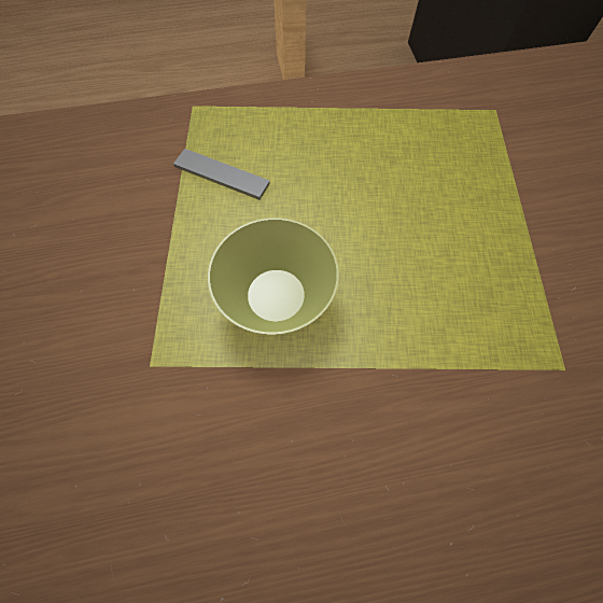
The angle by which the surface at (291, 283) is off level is 0 deg.
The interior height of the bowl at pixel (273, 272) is 48 mm.
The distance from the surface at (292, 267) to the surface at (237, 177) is 140 mm.
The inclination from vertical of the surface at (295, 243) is 30 deg.
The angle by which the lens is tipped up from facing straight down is 24 deg.
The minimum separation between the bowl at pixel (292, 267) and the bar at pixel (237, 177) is 83 mm.
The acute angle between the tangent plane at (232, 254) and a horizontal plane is 61 deg.
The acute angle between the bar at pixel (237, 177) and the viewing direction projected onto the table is 67 deg.
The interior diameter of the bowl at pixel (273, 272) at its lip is 112 mm.
